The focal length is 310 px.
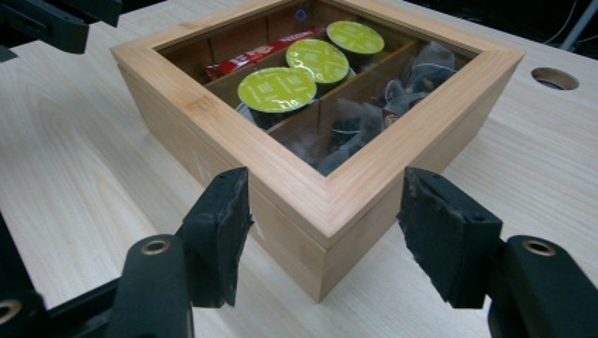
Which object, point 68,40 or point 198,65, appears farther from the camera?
point 198,65

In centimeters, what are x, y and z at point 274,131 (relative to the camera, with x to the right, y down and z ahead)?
(-1.5, -2.3, 19.4)

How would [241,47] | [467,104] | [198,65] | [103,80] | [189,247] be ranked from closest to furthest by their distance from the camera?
[189,247] < [467,104] < [198,65] < [241,47] < [103,80]

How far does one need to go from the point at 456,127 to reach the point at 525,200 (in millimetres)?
106

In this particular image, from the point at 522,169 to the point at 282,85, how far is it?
8.87 inches

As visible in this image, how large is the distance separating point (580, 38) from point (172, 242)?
7.259ft

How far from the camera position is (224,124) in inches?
6.95

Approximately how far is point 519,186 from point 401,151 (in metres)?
0.164

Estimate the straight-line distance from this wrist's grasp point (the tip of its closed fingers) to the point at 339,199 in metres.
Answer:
0.033

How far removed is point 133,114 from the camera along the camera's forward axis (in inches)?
12.58

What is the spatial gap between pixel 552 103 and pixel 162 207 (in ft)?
1.347

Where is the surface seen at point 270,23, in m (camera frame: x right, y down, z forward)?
(-0.030, -0.151, 0.318)

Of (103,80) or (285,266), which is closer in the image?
(285,266)

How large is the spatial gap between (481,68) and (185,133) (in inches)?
8.47

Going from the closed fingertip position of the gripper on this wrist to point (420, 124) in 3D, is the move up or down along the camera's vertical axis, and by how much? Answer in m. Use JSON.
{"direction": "up", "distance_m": 0.032}

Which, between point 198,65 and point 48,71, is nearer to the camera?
point 198,65

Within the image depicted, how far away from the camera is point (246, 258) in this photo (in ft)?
0.704

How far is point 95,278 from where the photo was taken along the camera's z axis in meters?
0.205

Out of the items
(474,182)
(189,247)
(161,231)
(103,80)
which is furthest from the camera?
(103,80)

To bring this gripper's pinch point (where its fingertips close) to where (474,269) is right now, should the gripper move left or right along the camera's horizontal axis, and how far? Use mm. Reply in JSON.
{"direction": "right", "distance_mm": 30}

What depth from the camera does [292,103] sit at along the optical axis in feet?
0.649

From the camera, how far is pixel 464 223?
0.063 meters

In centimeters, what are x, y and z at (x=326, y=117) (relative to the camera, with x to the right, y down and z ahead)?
(2.1, -3.8, 22.9)

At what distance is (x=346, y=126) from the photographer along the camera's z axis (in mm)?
238

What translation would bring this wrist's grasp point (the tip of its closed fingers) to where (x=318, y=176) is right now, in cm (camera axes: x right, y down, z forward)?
(0.1, -0.3, 3.9)

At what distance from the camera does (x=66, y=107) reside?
0.328 m

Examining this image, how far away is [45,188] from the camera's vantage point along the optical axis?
25.6cm
